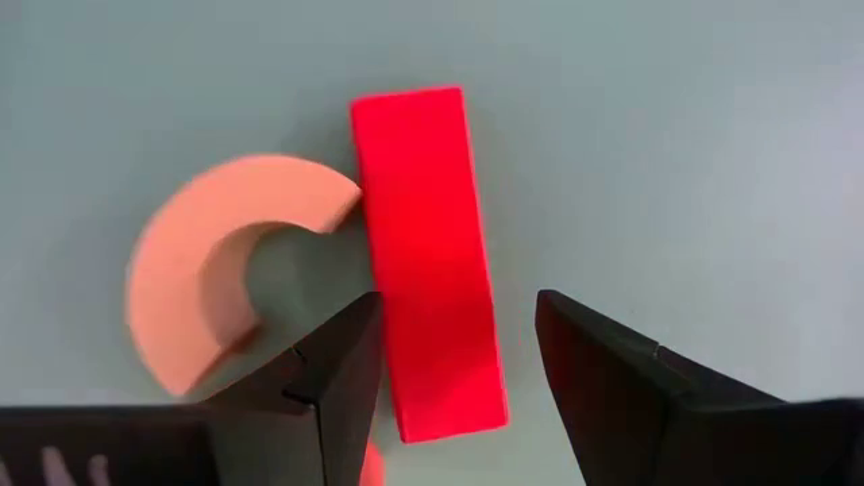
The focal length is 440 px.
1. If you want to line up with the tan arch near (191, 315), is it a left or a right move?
Left
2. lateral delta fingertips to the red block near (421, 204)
0.5 in left
